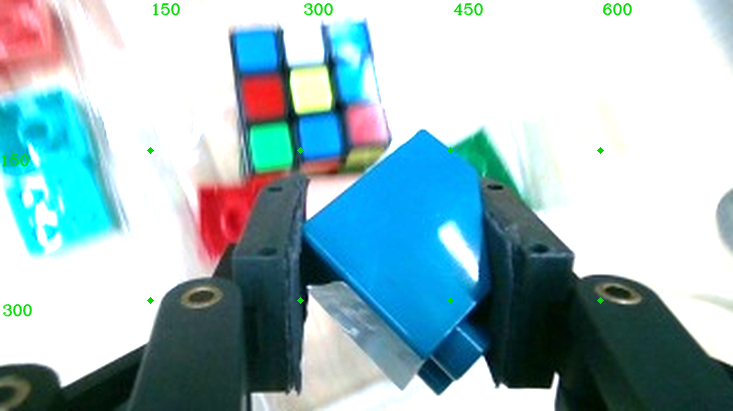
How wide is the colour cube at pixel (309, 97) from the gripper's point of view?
53 millimeters.
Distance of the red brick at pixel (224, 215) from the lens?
206 millimeters.
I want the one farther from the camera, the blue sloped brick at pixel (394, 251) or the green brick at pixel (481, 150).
The green brick.
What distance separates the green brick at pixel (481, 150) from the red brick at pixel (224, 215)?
123 millimeters.
